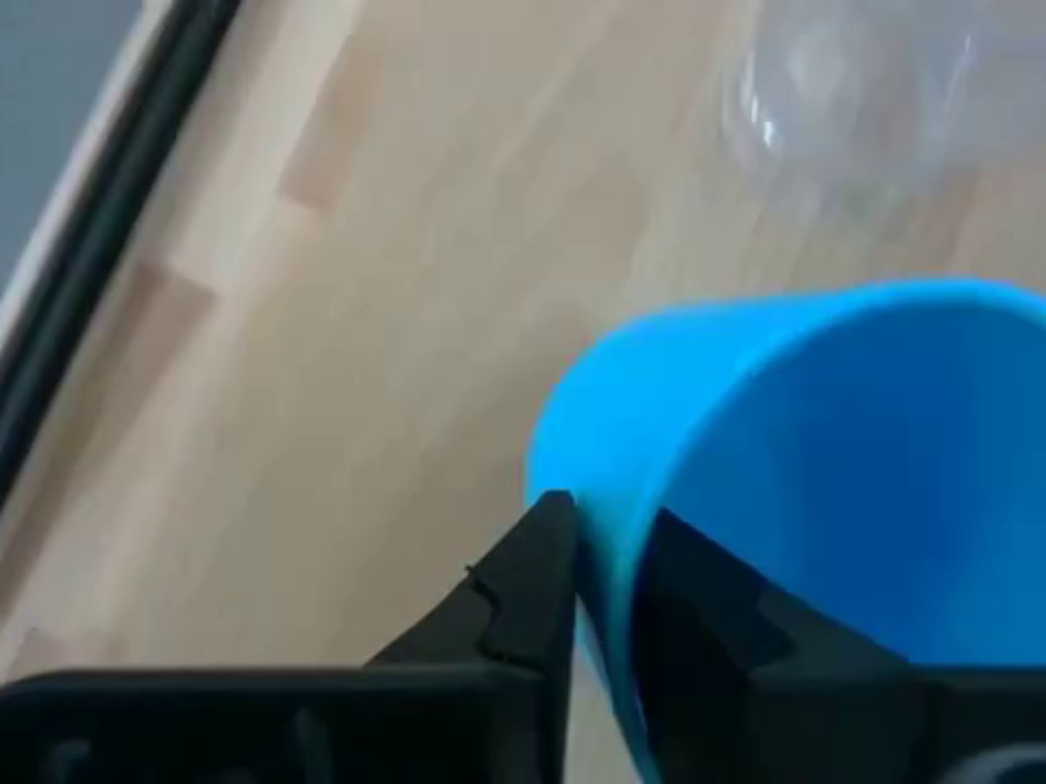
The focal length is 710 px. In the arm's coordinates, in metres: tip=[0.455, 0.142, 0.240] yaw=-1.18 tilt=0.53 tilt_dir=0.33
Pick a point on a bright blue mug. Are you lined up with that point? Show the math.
Bright blue mug: at (901, 434)
Spot straight below the gripper: (563, 526)
Gap right in the image ~ 0.058 m
Gap up in the image ~ 0.016 m
Image right, in the arm's axes = (cos(yaw), sin(yaw)) = (cos(-1.18), sin(-1.18)) = (0.381, -0.925)
Image up, in the arm's axes = (-sin(yaw), cos(yaw)) = (0.925, 0.381)
Move = gap right * image right + gap up * image up = 0.058 * (0.381, -0.925) + 0.016 * (0.925, 0.381) = (0.037, -0.048) m
Goal = tip + move = (0.455, 0.142) + (0.037, -0.048) = (0.492, 0.094) m
Length of the move = sqrt(0.037**2 + (-0.048)**2) = 0.061 m
Lined up (within 0.02 m)? 0.061 >= 0.02, so no
